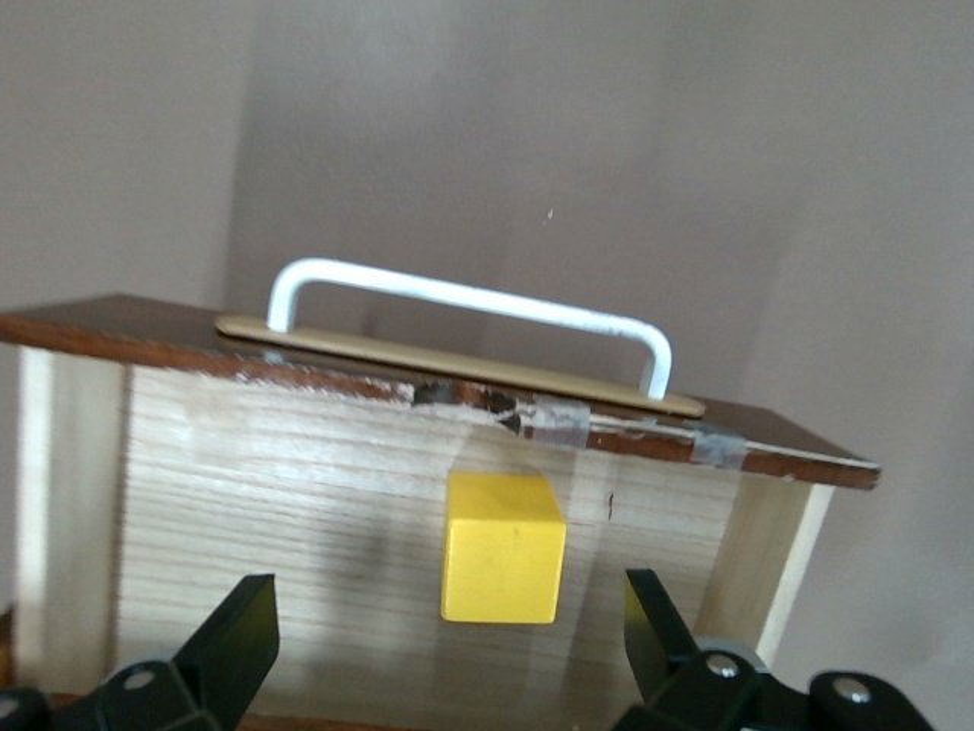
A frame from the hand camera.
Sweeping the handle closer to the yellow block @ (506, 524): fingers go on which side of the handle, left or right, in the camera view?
left
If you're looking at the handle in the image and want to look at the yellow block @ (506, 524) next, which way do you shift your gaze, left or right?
right
